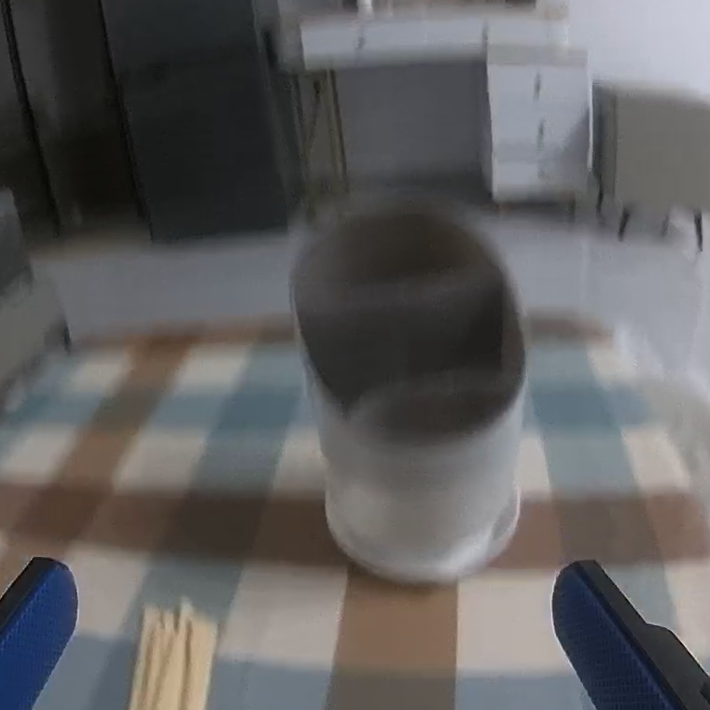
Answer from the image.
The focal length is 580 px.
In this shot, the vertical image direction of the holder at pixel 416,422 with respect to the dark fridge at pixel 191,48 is down.
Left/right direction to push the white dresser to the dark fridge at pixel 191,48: left.
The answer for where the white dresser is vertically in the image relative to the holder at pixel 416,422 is up.
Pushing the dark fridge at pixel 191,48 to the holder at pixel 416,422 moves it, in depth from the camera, closer
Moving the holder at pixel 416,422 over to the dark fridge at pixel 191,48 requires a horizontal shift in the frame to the left.
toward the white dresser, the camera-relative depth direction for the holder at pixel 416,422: farther
